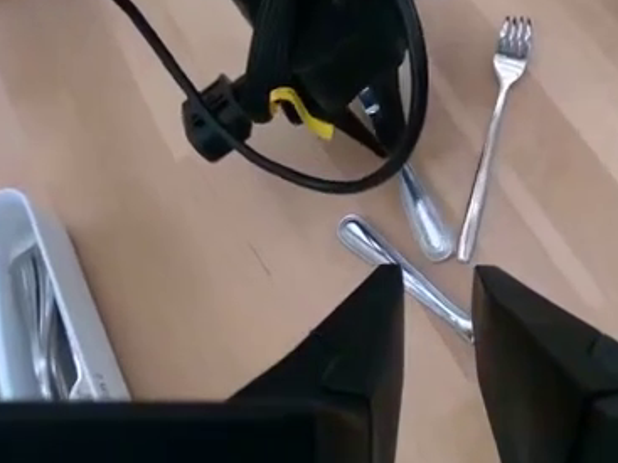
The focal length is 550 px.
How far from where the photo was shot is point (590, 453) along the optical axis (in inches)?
2.29

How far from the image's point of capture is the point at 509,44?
34.8 centimetres

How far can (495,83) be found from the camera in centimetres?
34.7

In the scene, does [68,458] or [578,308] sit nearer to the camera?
[68,458]

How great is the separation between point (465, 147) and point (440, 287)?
9.2cm

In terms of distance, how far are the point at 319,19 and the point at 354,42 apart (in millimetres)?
21

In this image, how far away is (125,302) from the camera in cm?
39.0

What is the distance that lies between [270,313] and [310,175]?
0.308 feet

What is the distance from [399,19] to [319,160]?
129 mm

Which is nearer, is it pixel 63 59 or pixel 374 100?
pixel 374 100

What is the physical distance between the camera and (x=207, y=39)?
420 mm

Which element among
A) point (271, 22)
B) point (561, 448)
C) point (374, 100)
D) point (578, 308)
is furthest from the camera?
point (374, 100)

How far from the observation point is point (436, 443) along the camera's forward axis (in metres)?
0.312

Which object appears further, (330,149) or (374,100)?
(330,149)

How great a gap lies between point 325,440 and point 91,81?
45.6 cm

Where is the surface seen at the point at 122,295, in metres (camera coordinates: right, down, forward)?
(-0.124, 0.043, 0.392)

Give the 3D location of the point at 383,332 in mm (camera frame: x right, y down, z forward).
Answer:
(10, 14, 76)

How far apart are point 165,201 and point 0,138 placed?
0.155m

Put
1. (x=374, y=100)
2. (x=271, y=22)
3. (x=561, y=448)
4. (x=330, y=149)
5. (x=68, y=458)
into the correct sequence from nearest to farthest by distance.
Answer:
(x=68, y=458), (x=561, y=448), (x=271, y=22), (x=374, y=100), (x=330, y=149)

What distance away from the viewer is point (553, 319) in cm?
7.8

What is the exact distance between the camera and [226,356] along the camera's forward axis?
0.361 meters

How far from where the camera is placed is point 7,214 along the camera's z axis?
39.0 centimetres

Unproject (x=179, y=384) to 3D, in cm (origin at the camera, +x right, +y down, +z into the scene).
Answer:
(-8.0, 9.6, 36.6)
